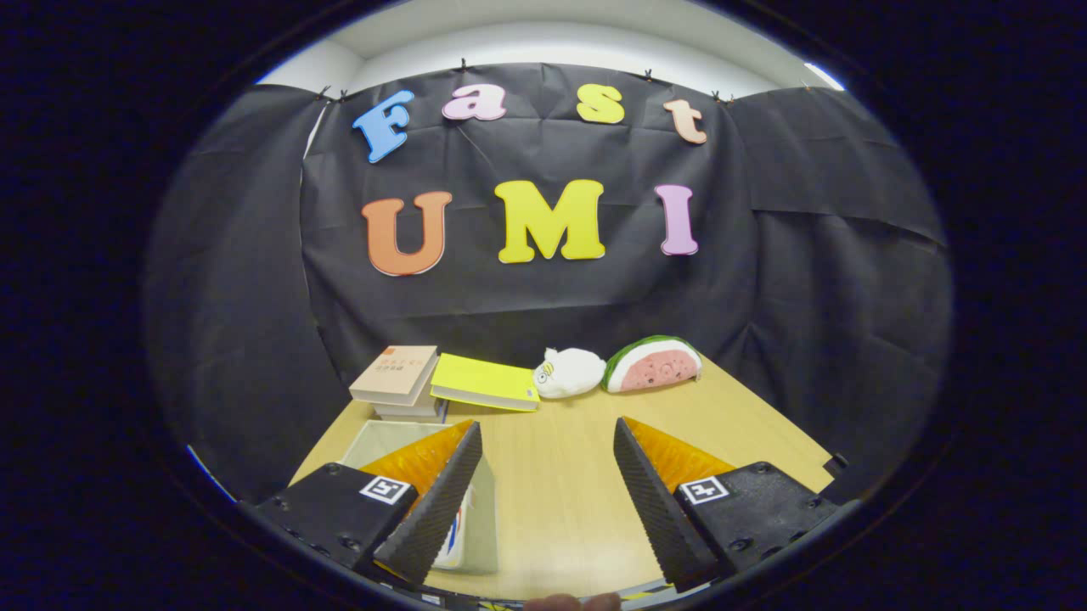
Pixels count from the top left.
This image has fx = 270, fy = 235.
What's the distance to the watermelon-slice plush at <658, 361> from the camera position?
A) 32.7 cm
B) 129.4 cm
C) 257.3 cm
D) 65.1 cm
D
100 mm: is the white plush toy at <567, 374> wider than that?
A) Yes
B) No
A
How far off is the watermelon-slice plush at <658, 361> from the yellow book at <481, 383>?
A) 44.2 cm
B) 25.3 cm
A
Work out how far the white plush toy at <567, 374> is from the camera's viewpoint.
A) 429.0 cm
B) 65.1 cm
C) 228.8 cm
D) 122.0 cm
B
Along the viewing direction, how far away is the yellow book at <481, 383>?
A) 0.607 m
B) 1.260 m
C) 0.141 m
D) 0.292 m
A
